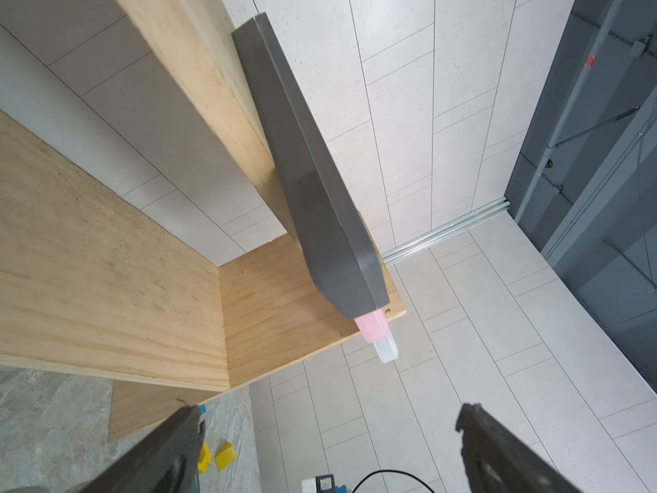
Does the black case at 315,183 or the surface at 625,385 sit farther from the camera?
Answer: The surface at 625,385.
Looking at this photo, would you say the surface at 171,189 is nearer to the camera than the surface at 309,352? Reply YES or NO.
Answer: NO.
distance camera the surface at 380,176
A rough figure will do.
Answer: Approx. 64 cm.
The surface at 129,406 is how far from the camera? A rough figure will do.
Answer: Approx. 41 cm.
